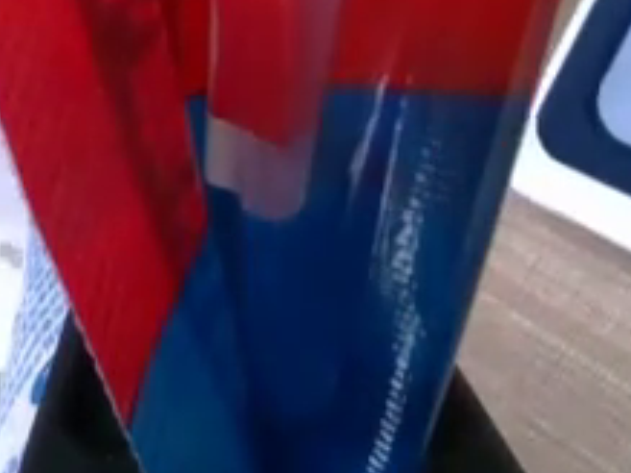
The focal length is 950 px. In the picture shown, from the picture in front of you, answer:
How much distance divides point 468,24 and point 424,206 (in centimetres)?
1.2

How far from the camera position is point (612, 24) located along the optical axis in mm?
283

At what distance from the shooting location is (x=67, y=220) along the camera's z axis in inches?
2.30

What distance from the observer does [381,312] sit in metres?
0.065

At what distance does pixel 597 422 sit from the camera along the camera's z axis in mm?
308

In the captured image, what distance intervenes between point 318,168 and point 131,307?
16 mm

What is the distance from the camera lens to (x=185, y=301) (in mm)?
65

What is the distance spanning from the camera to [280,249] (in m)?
0.065

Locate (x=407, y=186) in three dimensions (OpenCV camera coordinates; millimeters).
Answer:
(5, -3, 60)

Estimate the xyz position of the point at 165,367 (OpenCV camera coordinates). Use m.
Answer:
(-0.011, 0.009, 0.066)

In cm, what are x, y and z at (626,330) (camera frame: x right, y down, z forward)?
(9.2, 2.8, 30.9)

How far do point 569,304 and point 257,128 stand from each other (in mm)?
268

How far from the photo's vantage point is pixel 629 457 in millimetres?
304

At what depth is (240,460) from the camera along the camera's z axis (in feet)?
0.232

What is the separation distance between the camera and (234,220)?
0.065 m
